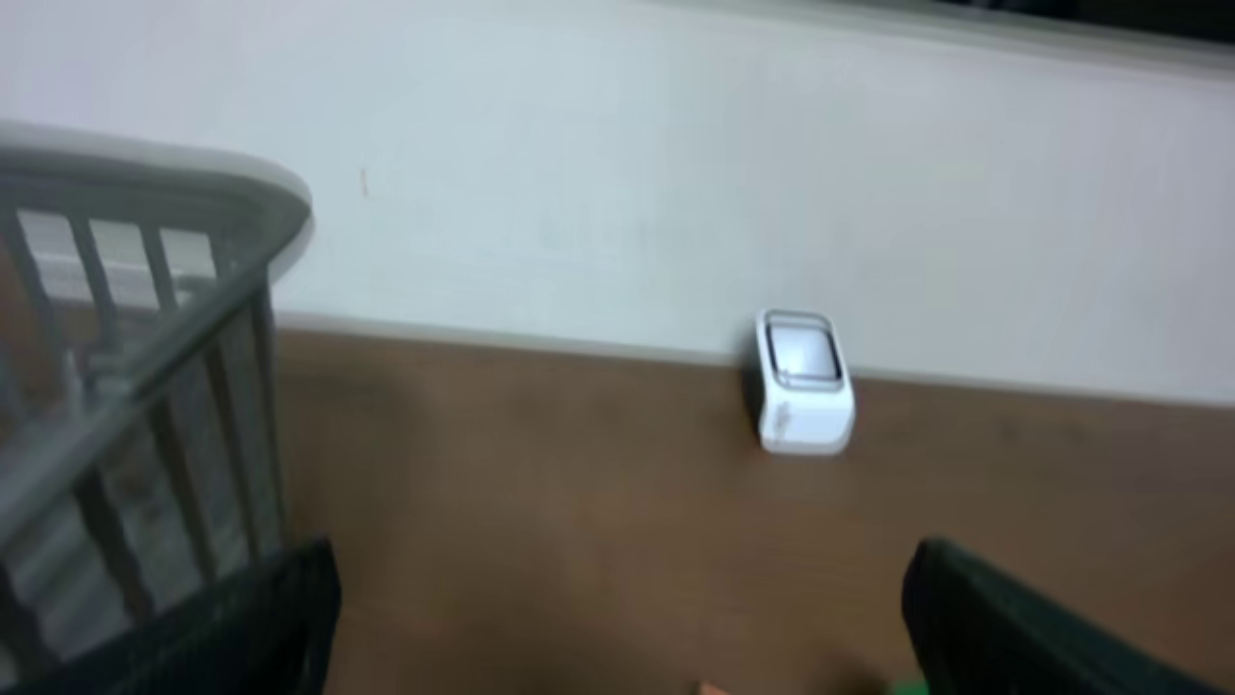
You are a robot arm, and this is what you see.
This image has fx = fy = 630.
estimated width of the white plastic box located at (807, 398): 3.4 inches
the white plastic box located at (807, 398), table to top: 3.4 inches
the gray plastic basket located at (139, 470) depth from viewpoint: 8.3 inches
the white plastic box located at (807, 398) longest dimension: 5.5 inches
